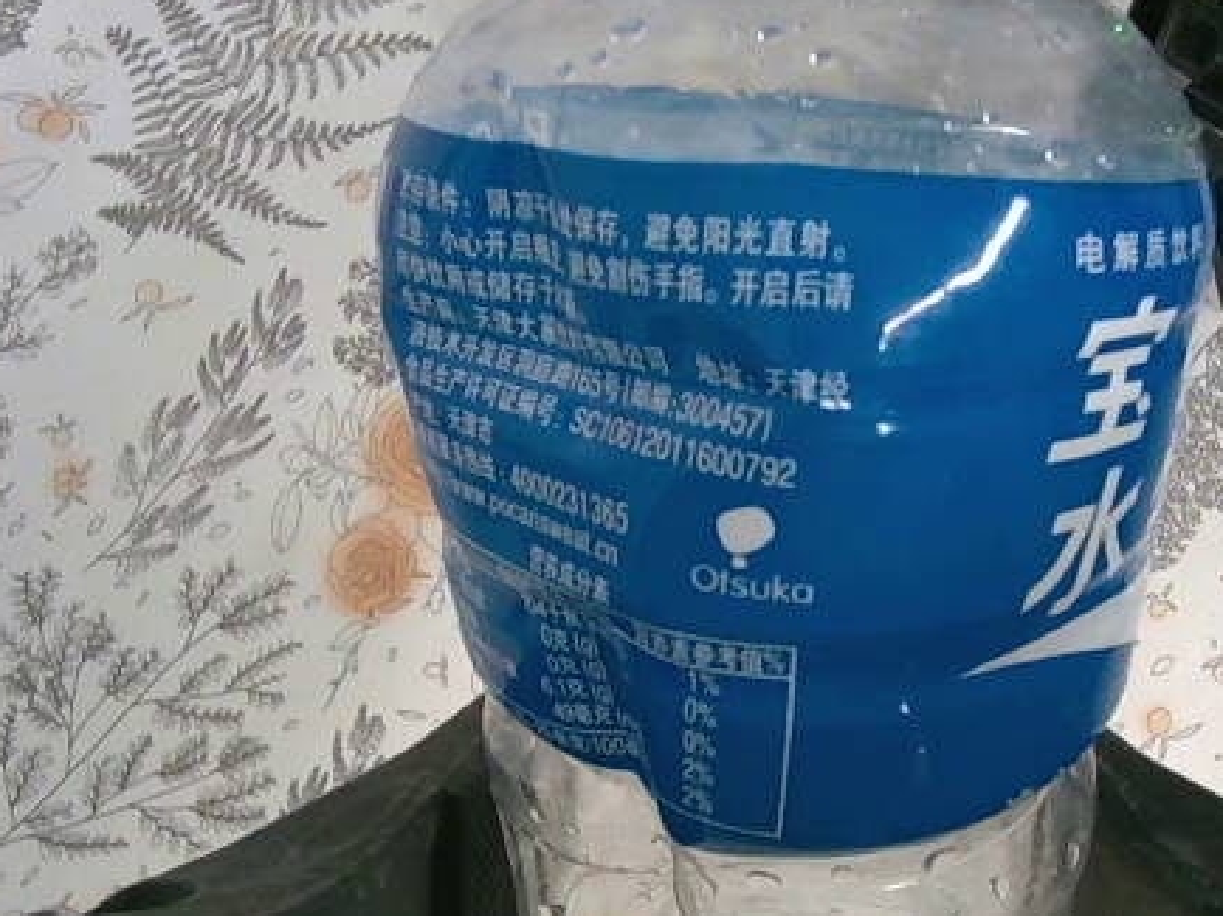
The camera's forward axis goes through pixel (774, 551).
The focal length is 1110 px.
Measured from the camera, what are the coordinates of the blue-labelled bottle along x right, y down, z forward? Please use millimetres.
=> (1, -18, 59)
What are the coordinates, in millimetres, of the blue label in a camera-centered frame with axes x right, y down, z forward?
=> (1, -6, 63)
